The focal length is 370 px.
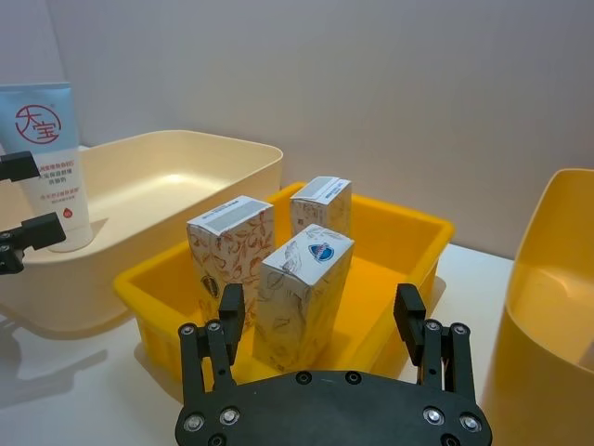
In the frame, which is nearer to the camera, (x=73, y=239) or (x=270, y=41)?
(x=73, y=239)

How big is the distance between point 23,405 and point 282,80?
1.398 feet

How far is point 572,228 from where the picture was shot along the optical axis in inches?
14.25

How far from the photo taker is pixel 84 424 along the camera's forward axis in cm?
23.7

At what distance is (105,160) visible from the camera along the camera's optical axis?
51.7 centimetres

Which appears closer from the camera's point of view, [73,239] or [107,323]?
[107,323]

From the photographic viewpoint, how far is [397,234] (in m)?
0.370

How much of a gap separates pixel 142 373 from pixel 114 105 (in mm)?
591

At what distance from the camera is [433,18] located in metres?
0.366

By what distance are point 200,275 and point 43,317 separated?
5.19 inches

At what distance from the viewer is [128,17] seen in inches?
22.80

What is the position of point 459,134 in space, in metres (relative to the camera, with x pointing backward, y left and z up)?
(-0.398, -0.177, 0.098)

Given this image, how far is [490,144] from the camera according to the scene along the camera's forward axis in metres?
0.387

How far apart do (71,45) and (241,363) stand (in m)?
0.760

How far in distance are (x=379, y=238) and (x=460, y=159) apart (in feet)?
0.437

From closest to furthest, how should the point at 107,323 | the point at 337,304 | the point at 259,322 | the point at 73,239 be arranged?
the point at 259,322 < the point at 337,304 < the point at 107,323 < the point at 73,239

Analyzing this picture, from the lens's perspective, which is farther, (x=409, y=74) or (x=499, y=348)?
(x=409, y=74)

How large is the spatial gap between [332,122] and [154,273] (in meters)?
0.301

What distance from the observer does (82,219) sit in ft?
1.342

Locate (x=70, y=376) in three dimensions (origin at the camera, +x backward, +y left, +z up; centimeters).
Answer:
(-26.7, 16.9, -11.3)

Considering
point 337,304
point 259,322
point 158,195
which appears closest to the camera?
point 259,322

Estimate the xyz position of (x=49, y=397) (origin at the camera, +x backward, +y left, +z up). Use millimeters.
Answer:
(-252, 174, -122)

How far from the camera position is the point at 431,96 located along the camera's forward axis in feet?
1.304
